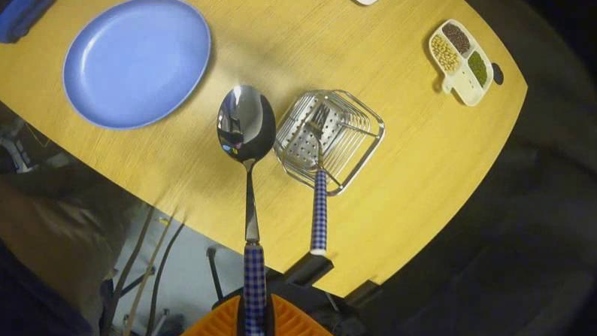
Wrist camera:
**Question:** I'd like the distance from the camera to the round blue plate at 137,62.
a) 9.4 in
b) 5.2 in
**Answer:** a

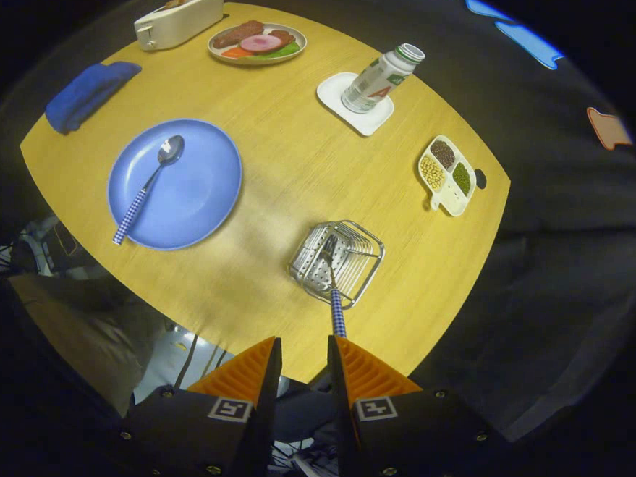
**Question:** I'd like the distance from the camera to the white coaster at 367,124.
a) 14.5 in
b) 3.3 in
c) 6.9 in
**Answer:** a

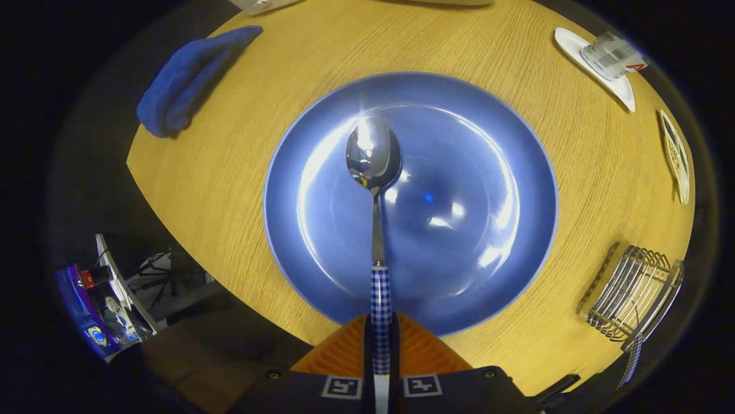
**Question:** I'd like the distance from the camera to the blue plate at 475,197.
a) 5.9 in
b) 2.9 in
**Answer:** a

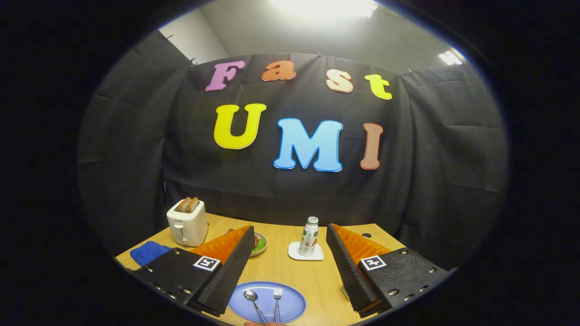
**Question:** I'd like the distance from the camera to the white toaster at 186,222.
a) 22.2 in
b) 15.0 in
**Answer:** b

